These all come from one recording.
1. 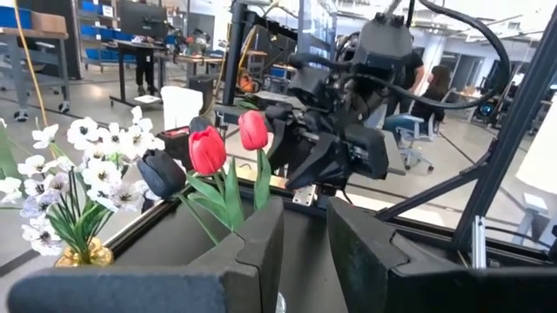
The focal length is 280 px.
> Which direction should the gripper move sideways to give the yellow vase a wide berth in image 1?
Right.
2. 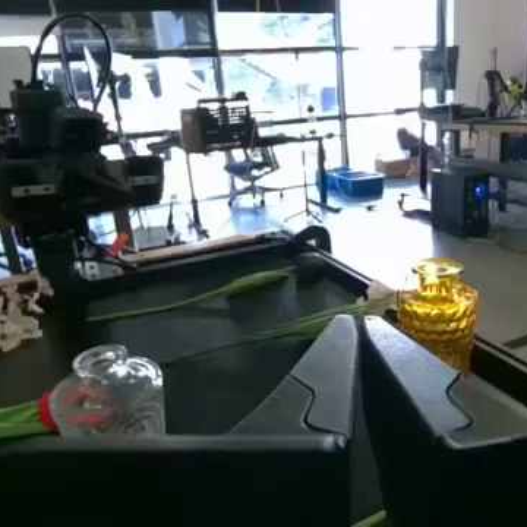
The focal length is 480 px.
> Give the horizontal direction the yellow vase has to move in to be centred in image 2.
Left.
